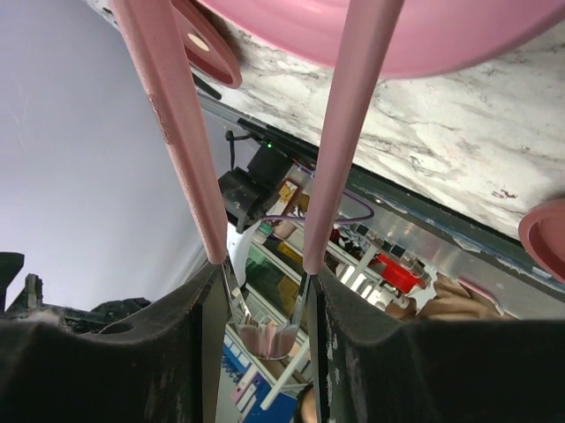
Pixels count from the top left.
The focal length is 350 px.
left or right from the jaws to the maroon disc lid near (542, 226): right
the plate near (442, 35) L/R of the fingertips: right
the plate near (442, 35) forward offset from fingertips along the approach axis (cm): 1.6
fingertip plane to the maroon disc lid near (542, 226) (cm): 5.0
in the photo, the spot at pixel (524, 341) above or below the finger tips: below
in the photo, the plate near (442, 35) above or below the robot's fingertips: above
